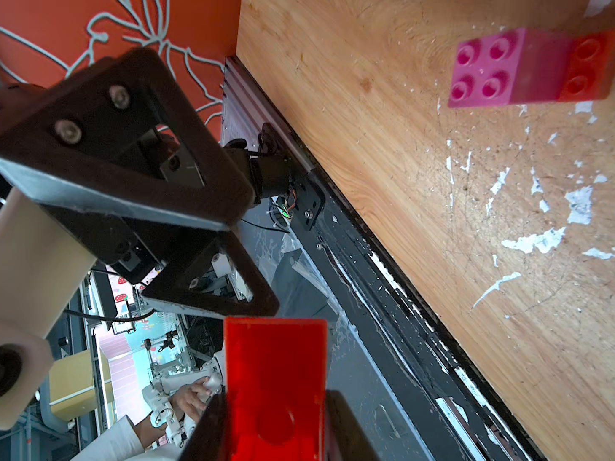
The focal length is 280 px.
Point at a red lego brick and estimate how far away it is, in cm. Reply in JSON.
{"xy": [275, 350], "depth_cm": 9.0}
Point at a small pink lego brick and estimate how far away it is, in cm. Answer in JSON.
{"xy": [511, 65], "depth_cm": 14.1}
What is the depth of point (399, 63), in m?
0.27
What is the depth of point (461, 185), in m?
0.25
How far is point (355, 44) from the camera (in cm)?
31.4
